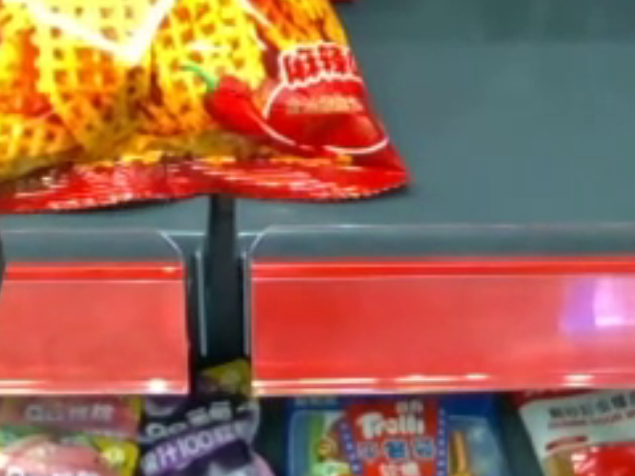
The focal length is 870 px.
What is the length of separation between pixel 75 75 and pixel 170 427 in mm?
445

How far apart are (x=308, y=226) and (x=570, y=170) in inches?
3.95

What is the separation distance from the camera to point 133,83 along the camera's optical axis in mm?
253

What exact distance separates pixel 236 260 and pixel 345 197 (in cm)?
4.1

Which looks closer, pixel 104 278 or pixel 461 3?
pixel 104 278

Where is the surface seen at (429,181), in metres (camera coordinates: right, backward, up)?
(0.038, -0.302, 0.019)

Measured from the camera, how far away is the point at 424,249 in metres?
0.287

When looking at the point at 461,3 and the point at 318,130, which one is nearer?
the point at 318,130

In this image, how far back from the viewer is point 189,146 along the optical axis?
272 mm

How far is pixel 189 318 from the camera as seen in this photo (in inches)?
11.35

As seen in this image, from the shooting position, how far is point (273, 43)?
255 millimetres

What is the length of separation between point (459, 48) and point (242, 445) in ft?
1.271

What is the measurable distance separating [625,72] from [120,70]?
211mm

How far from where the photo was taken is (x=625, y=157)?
320 mm

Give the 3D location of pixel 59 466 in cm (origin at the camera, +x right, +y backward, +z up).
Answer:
(-18.9, -61.7, -16.8)

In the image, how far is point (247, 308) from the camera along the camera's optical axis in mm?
286

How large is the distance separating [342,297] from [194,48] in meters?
0.093

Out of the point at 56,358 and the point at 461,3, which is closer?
the point at 56,358

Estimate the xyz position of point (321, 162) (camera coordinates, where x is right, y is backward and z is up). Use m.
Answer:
(0.001, -0.277, 0.024)

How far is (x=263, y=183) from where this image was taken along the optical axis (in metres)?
0.282

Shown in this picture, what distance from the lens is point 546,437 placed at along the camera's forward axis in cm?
67.0
